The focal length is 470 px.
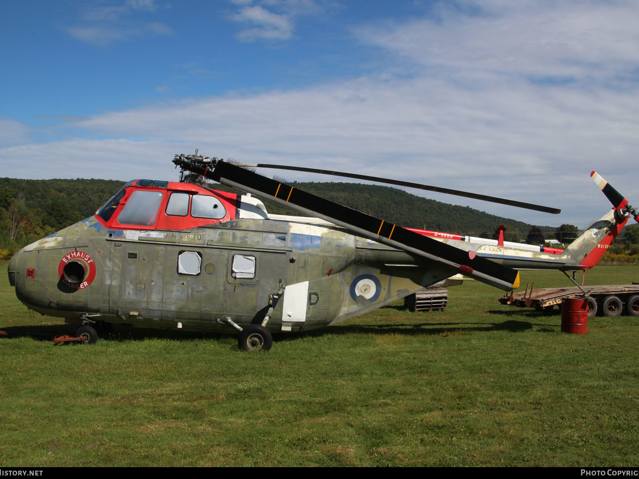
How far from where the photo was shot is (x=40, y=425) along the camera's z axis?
6.21 metres

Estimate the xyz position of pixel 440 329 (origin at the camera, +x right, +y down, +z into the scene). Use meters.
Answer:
(3.42, 2.55, 13.06)

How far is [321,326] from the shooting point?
36.9 feet

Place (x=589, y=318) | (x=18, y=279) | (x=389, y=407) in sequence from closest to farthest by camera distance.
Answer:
(x=389, y=407) → (x=18, y=279) → (x=589, y=318)

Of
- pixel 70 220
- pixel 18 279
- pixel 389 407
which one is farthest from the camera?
pixel 70 220

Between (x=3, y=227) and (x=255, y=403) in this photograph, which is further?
(x=3, y=227)

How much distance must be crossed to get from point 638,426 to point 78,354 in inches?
387

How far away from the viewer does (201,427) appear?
6189 mm

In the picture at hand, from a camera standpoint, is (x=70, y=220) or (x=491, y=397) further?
(x=70, y=220)

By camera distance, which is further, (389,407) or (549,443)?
(389,407)

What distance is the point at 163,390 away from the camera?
25.2ft

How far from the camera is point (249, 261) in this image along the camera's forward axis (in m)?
10.7

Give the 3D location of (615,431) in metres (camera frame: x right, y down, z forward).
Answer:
(3.78, 2.45, 5.88)

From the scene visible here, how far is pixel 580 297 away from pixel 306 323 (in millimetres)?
10420

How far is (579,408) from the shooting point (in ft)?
22.0

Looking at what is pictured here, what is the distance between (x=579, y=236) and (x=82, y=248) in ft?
47.6

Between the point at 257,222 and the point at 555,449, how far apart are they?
759 cm

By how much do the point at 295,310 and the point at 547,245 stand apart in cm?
1907

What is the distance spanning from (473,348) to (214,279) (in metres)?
6.11

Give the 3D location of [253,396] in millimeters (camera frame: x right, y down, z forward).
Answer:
(-1041, 2482, 7377)

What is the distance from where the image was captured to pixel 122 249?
10.6m

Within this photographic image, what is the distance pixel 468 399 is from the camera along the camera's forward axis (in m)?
7.17

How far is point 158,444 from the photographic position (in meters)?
5.64
